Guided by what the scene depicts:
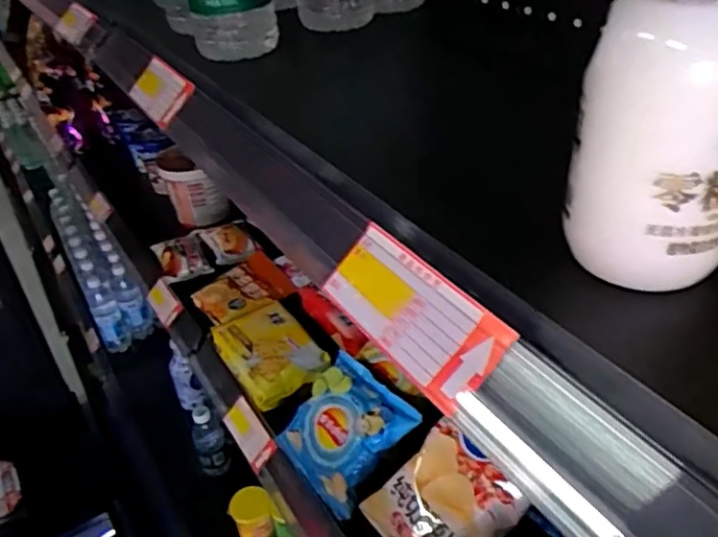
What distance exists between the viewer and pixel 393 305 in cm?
26.1

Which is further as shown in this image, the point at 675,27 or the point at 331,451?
the point at 331,451

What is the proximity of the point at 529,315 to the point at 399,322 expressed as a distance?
57mm

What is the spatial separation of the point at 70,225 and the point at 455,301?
5.467ft

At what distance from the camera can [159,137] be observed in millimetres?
1051

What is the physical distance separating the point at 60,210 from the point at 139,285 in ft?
1.258

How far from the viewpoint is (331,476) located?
60.6cm

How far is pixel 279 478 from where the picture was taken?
2.261ft

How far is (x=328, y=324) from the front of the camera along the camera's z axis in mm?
769

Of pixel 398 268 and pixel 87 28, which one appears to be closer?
pixel 398 268

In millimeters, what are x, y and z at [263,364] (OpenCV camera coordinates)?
(-106, 107, 704)

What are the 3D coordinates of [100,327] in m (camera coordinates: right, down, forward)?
(-0.637, 0.145, 1.566)

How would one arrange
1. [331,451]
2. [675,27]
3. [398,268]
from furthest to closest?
[331,451]
[398,268]
[675,27]

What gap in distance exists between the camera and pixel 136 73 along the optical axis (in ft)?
1.705

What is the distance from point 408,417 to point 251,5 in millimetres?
381

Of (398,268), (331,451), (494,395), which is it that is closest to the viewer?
(494,395)

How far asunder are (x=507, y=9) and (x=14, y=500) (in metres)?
1.211

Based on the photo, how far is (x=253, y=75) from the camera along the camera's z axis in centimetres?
48.3

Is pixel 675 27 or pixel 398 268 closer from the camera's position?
pixel 675 27

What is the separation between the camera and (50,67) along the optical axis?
1.213m

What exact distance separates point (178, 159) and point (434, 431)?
1.978ft

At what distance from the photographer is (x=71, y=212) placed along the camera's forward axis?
1.743 meters

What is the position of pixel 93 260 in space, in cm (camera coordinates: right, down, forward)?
(-66.7, -2.1, 159.8)
